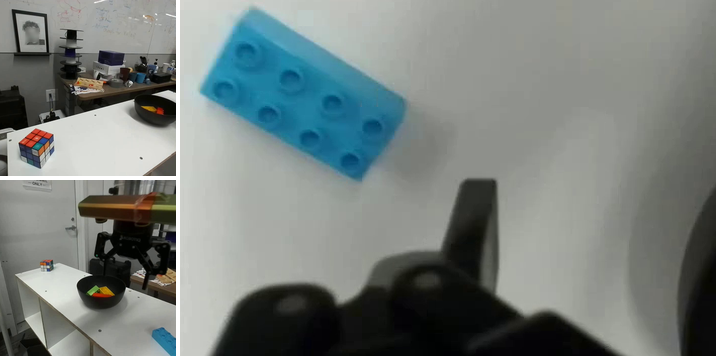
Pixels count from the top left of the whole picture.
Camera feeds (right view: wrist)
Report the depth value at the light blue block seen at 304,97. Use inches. 10.7
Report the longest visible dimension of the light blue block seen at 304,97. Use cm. 6.7
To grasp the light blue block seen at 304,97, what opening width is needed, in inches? 1.4
